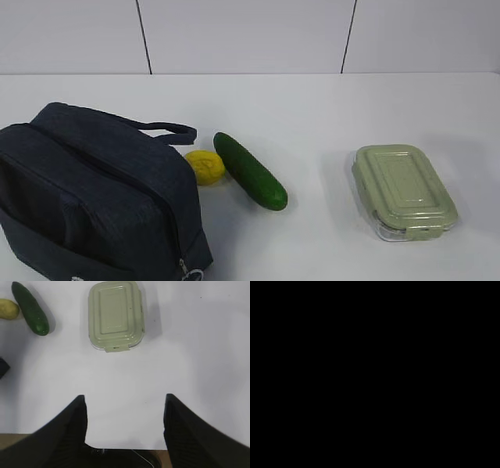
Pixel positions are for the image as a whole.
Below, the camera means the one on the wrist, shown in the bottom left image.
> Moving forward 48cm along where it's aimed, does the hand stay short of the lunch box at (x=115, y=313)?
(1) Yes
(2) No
2
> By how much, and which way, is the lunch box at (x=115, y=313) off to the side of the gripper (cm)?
Left: 1.1cm.
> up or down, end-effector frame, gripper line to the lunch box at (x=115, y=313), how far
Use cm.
Up: 1.6cm.
